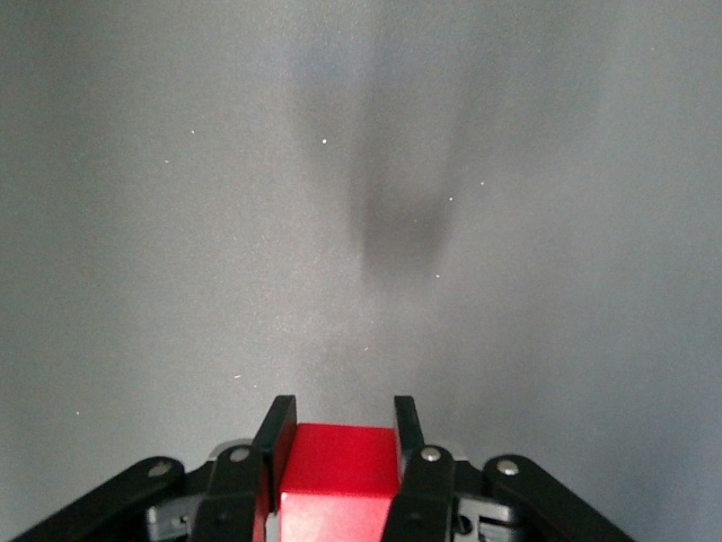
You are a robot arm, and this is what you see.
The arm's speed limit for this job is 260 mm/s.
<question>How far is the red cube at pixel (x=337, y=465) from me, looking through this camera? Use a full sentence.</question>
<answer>The camera's distance to the red cube at pixel (x=337, y=465) comes out to 135 mm.</answer>
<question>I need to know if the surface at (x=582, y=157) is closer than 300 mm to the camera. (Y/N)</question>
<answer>Y</answer>
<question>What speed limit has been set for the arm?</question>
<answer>The arm's speed limit is 260 mm/s.</answer>
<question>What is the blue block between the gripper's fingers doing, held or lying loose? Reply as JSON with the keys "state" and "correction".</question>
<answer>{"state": "held", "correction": "the block is red, not blue"}</answer>
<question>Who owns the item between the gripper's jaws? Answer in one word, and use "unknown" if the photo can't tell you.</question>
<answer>Unknown</answer>
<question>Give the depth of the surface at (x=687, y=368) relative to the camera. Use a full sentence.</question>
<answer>The distance from the camera to the surface at (x=687, y=368) is 261 mm.</answer>
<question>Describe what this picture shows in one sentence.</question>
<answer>A black gripper holds a red block between its fingers, in front of a plain grey surface with soft shadows and a few pale specks.</answer>
